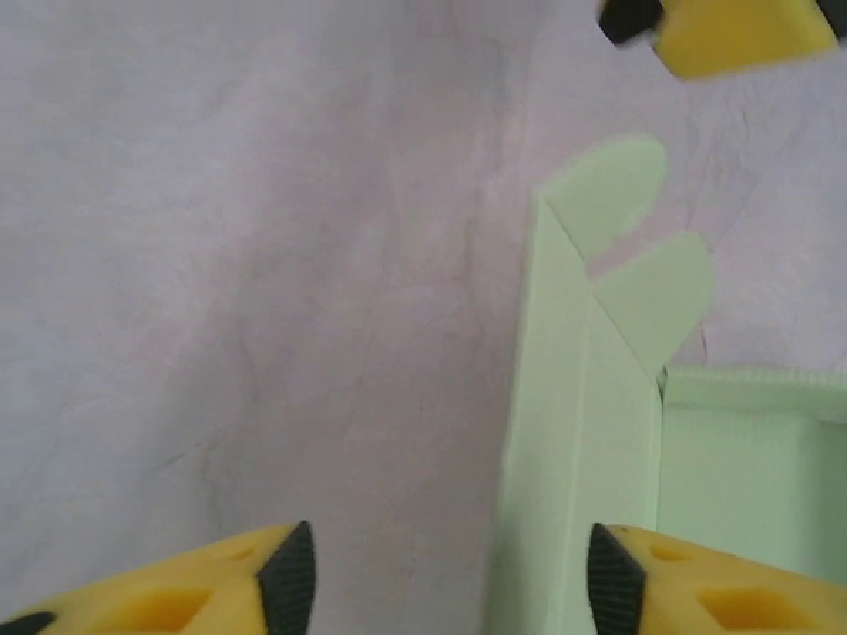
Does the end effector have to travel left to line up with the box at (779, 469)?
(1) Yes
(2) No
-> 2
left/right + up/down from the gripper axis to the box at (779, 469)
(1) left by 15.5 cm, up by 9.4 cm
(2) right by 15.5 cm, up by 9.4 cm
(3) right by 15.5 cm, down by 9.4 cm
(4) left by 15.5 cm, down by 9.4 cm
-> 3
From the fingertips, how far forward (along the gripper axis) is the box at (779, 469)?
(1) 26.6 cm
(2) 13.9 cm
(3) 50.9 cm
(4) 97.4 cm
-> 2
